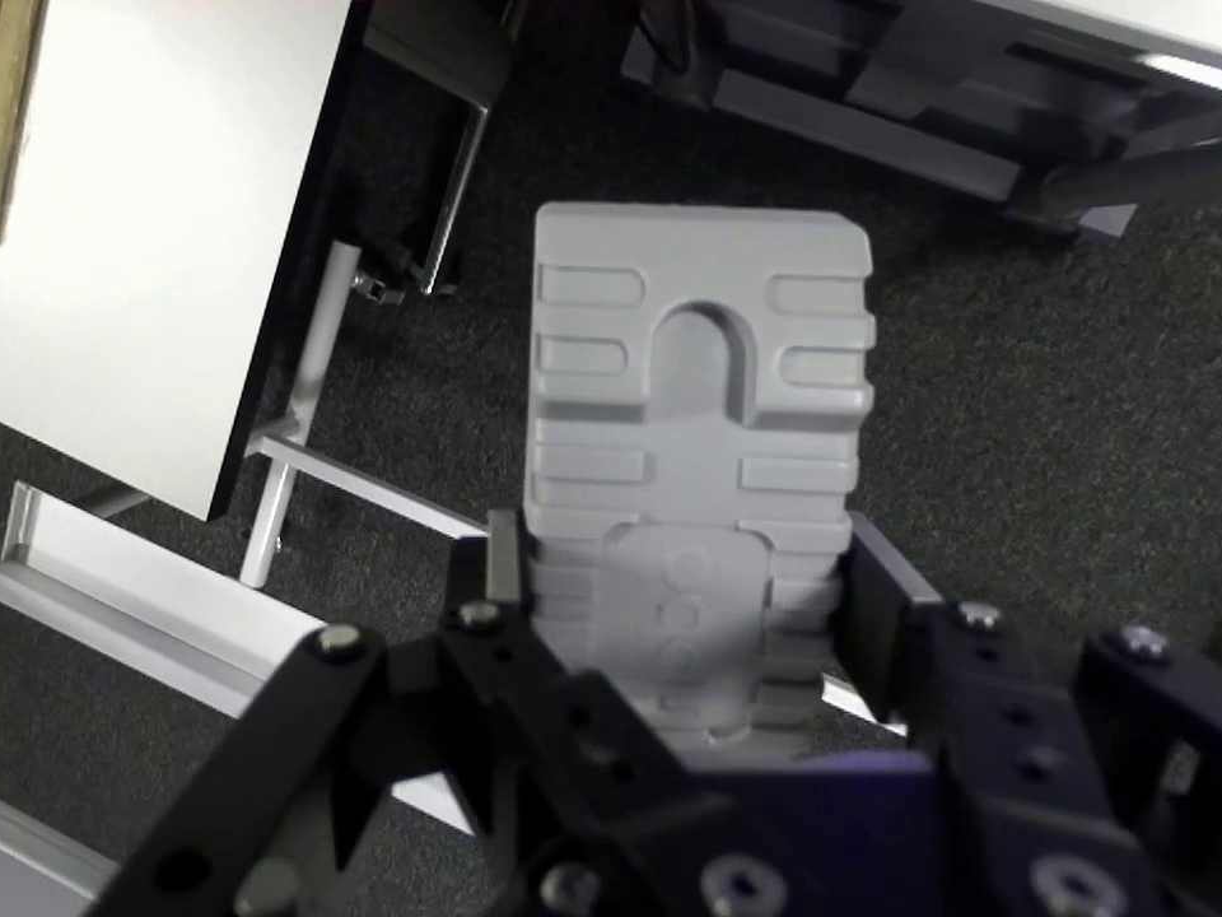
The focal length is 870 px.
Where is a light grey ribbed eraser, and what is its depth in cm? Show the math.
Pixel: (700, 473)
Edge pixels: (684, 745), (708, 208)
Apparent size = sqrt((708 - 684)**2 + (745 - 208)**2) = 538 px
True size ~ 9.3 cm
Depth = focal length * true size / apparent size = 870 * 9.3 / 538 = 15.0 cm
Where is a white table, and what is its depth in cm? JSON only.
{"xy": [124, 256], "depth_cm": 55.4}
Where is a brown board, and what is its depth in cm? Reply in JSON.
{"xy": [3, 142], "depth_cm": 55.3}
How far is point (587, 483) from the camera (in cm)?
14.7
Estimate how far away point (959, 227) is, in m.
1.082
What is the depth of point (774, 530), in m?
0.146
